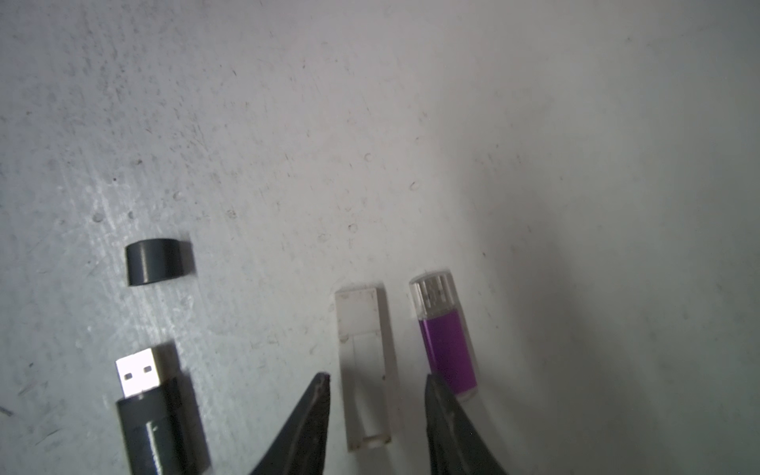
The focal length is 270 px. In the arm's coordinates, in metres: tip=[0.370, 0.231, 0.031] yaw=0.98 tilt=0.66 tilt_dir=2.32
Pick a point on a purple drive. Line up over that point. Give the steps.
Purple drive: pixel (434, 294)
Going straight down, the gripper lands at: (373, 374)
Error right in the picture ≈ 0.025 m
Error up in the picture ≈ 0.030 m
Picture right, in the arm's axes = (cos(yaw), sin(yaw)) = (cos(0.98), sin(0.98)) = (0.557, 0.830)
Picture up, in the arm's axes = (-sin(yaw), cos(yaw)) = (-0.830, 0.557)
Move = error right · picture right + error up · picture up = 0.025 · (0.557, 0.830) + 0.030 · (-0.830, 0.557) = (-0.011, 0.037) m
Target = tip + move = (0.370, 0.231) + (-0.011, 0.037) = (0.359, 0.268) m
Length of the move = √((-0.011)² + 0.037²) = 0.039 m
Lined up before the move (within 0.02 m)? 0.039 ≥ 0.02, so no
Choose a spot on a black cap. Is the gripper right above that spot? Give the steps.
Black cap: pixel (154, 256)
Going straight down, the gripper lands at: (373, 374)
Error right in the picture ≈ -0.083 m
Error up in the picture ≈ 0.043 m
Picture right, in the arm's axes = (cos(yaw), sin(yaw)) = (cos(0.98), sin(0.98)) = (0.557, 0.830)
Picture up, in the arm's axes = (-sin(yaw), cos(yaw)) = (-0.830, 0.557)
Move = error right · picture right + error up · picture up = -0.083 · (0.557, 0.830) + 0.043 · (-0.830, 0.557) = (-0.082, -0.045) m
Target = tip + move = (0.370, 0.231) + (-0.082, -0.045) = (0.288, 0.186) m
Length of the move = √((-0.082)² + (-0.045)²) = 0.094 m
Lined up (within 0.02 m)? 0.094 ≥ 0.02, so no
